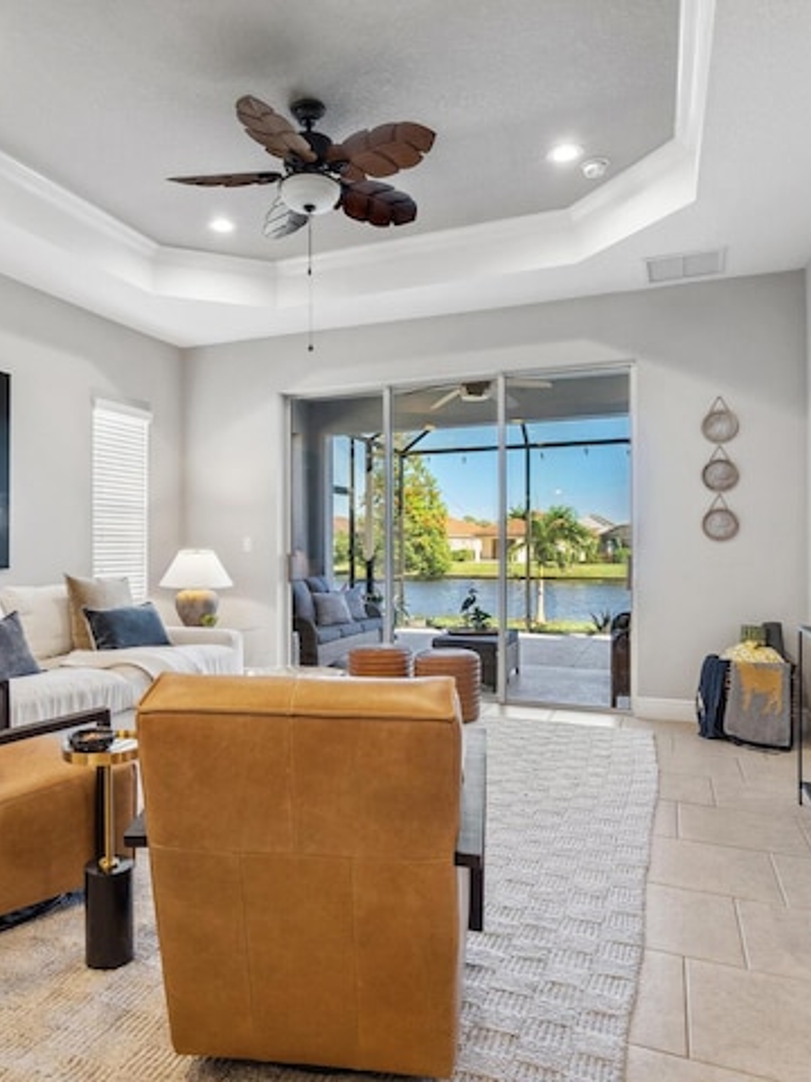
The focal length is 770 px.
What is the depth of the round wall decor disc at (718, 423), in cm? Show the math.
Edges: (730, 407), (708, 441)
Physical span ≈ 26.7 cm
Apparent span = √((730 - 708)² + (441 - 407)²) = 40 px
Depth = focal length · physical span / apparent span = 770 · 26.7 / 40 = 514.0 cm
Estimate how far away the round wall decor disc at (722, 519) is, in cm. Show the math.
Edges: (707, 508), (732, 538)
Physical span ≈ 25.4 cm
Apparent span = √((732 - 707)² + (538 - 508)²) = 39 px
Depth = focal length · physical span / apparent span = 770 · 25.4 / 39 = 501.5 cm
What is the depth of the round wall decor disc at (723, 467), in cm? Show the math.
Edges: (708, 459), (732, 489)
Physical span ≈ 24.6 cm
Apparent span = √((732 - 708)² + (489 - 459)²) = 38 px
Depth = focal length · physical span / apparent span = 770 · 24.6 / 38 = 498.5 cm
